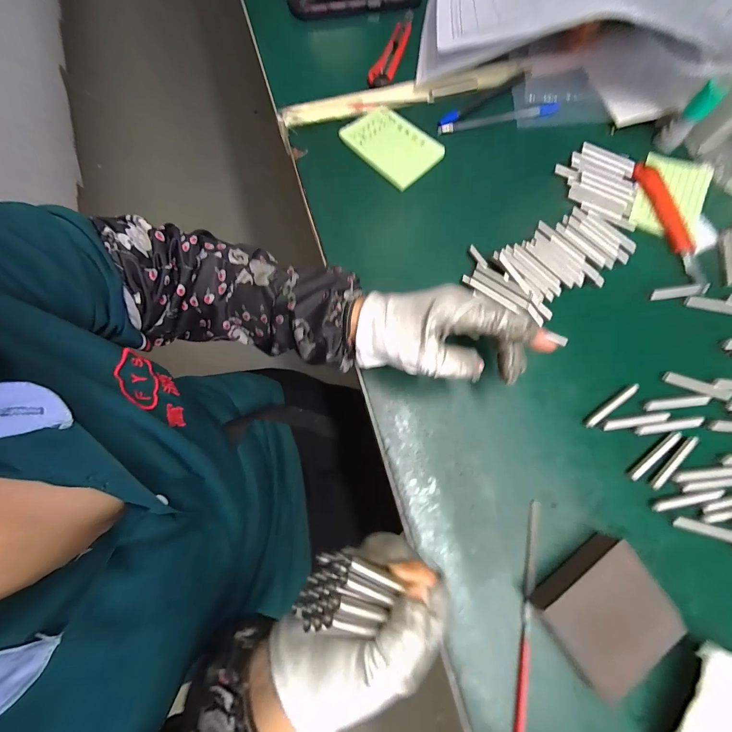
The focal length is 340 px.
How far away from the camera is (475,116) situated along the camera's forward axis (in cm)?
38.2

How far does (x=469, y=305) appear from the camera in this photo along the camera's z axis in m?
0.23

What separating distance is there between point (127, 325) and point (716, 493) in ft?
1.60

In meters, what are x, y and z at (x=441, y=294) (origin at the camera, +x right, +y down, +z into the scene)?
(0.054, -0.052, 0.244)

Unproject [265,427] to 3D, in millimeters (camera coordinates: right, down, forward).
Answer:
(-126, 78, 426)

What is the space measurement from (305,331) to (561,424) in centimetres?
23.2

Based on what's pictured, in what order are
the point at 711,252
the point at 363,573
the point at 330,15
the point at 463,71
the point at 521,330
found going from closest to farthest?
1. the point at 363,573
2. the point at 521,330
3. the point at 711,252
4. the point at 463,71
5. the point at 330,15

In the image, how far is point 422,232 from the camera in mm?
567

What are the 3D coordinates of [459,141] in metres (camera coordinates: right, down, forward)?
(0.110, -0.265, 0.399)

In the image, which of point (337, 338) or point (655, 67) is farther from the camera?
point (655, 67)

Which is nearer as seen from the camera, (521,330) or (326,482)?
(521,330)

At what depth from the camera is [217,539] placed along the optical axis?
0.901 ft

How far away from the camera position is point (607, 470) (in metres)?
0.28

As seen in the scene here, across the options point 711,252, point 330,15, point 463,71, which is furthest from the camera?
point 330,15

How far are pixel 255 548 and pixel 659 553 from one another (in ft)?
1.17

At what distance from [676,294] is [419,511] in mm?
325

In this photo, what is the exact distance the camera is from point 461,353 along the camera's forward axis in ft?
0.80

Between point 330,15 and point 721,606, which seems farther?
point 330,15

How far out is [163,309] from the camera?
0.900 ft

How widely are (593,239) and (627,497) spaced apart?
244 mm

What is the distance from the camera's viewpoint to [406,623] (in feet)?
0.57

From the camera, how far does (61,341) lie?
0.19 meters

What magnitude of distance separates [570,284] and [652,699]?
32.8 centimetres
